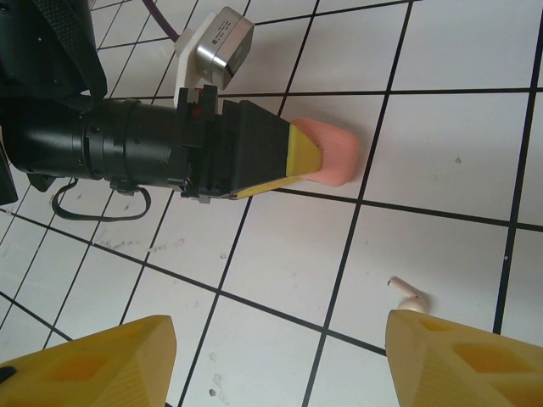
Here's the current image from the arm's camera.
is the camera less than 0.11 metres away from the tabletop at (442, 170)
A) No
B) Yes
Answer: A
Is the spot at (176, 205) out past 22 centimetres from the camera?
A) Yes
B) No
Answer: A
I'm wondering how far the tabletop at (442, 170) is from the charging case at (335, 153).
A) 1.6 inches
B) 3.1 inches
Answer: B
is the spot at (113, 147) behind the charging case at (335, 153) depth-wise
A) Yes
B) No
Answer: B
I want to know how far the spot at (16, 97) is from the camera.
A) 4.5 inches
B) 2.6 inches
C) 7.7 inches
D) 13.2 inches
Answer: C
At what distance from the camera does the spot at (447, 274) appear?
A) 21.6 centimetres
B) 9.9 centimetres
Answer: A
